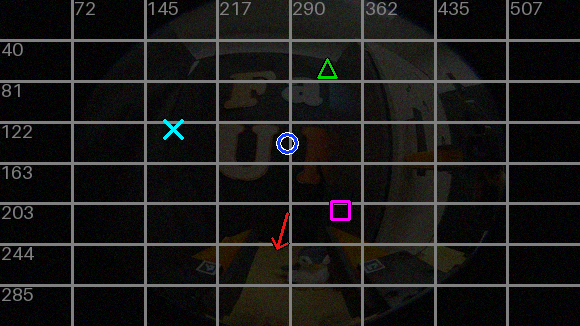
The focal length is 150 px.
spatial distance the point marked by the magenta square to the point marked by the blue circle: 416 millimeters
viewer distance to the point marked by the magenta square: 407 millimeters
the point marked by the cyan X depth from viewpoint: 573 millimeters
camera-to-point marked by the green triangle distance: 752 millimeters
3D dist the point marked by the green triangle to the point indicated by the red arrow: 1268 millimeters
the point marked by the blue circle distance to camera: 672 millimeters
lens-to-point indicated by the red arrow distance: 599 millimeters
